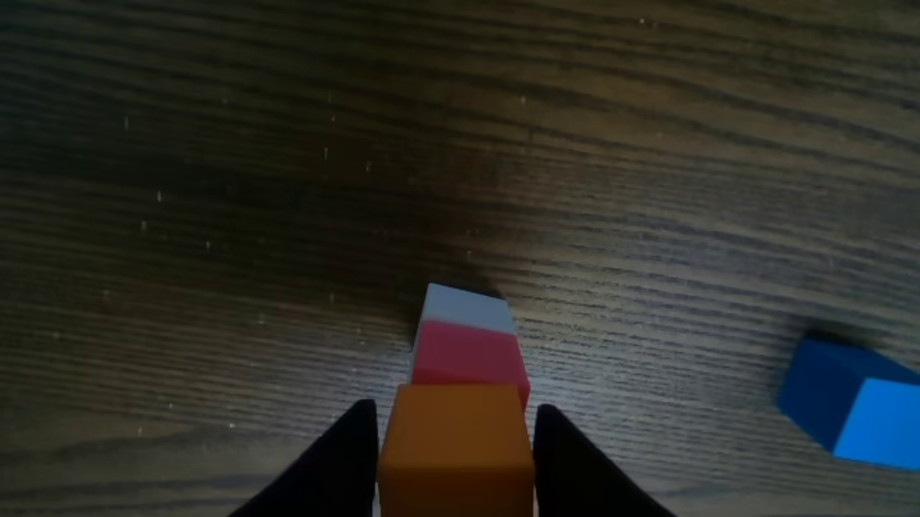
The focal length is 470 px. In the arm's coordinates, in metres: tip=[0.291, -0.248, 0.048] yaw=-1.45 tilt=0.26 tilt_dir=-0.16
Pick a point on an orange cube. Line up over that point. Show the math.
Orange cube: at (454, 467)
Spot straight below the gripper: (450, 431)
Gap right in the picture ≈ 0.000 m
Gap up in the picture ≈ 0.007 m (measured parallel to the ground, though from here the point appears below the landing spot)
Picture right, in the arm's axes = (cos(yaw), sin(yaw)) = (cos(-1.45), sin(-1.45)) = (0.121, -0.993)
Picture up, in the arm's axes = (-sin(yaw), cos(yaw)) = (0.993, 0.121)
Move = gap right × picture right + gap up × picture up = 0.000 × (0.121, -0.993) + 0.007 × (0.993, 0.121) = (0.007, 0.001) m
Target = tip + move = (0.291, -0.248) + (0.007, 0.001) = (0.298, -0.247) m
Length of the move = √(0.007² + 0.001²) = 0.007 m
Lined up before the move (within 0.02 m)? 0.007 < 0.02, so yes
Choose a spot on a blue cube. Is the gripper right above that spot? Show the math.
Blue cube: at (851, 392)
Spot straight below the gripper: (450, 431)
Gap right in the picture ≈ 0.113 m
Gap up in the picture ≈ -0.010 m (measured parallel to the ground, though from here the point appears above the landing spot)
Picture right, in the arm's axes = (cos(yaw), sin(yaw)) = (cos(-1.45), sin(-1.45)) = (0.121, -0.993)
Picture up, in the arm's axes = (-sin(yaw), cos(yaw)) = (0.993, 0.121)
Move = gap right × picture right + gap up × picture up = 0.113 × (0.121, -0.993) + (-0.010) × (0.993, 0.121) = (0.004, -0.113) m
Target = tip + move = (0.291, -0.248) + (0.004, -0.113) = (0.295, -0.361) m
Length of the move = √(0.004² + (-0.113)²) = 0.113 m
Lined up (within 0.02 m)? 0.113 ≥ 0.02, so no
